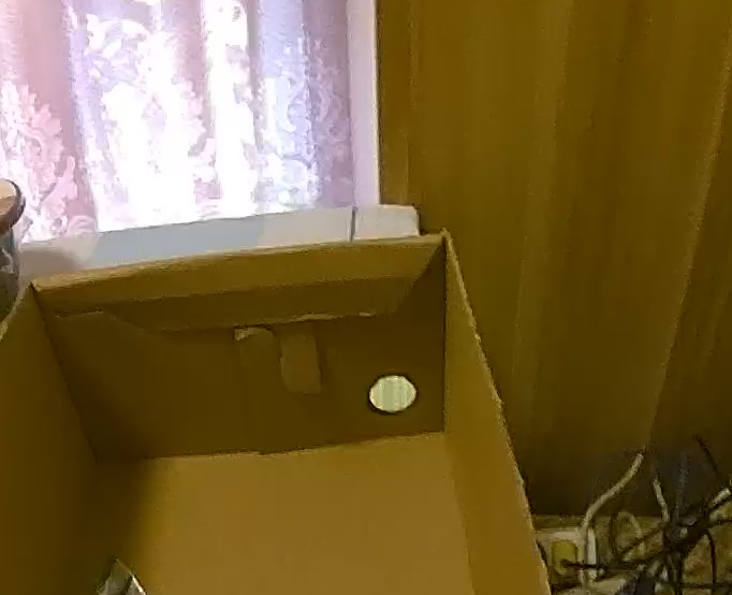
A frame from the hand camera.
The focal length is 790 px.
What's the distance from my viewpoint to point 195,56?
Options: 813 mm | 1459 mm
1459 mm
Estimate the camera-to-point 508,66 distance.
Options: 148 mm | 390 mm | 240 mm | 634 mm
634 mm
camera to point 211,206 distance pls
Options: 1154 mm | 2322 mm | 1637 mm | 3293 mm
1637 mm
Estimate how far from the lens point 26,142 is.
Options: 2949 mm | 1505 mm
1505 mm
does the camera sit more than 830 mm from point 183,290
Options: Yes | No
No
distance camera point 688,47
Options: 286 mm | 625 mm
625 mm
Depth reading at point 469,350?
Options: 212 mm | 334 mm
334 mm
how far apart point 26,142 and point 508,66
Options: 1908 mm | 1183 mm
1183 mm
